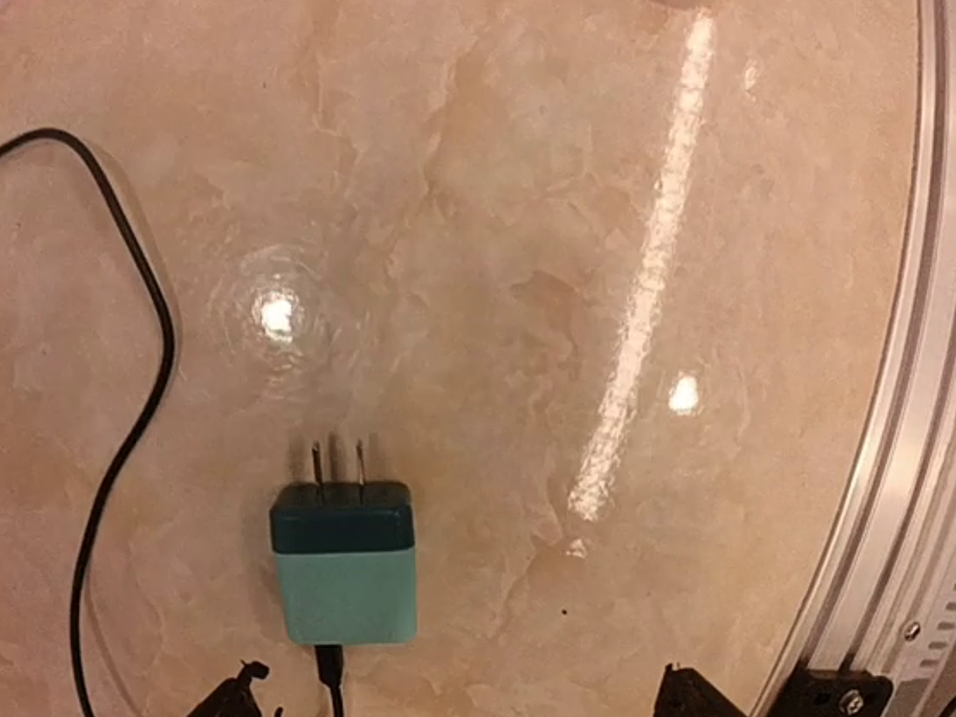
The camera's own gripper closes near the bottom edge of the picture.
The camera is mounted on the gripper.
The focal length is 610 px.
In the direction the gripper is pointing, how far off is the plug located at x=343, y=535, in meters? approx. 0.071 meters
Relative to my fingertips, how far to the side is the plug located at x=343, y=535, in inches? left 1.2 inches
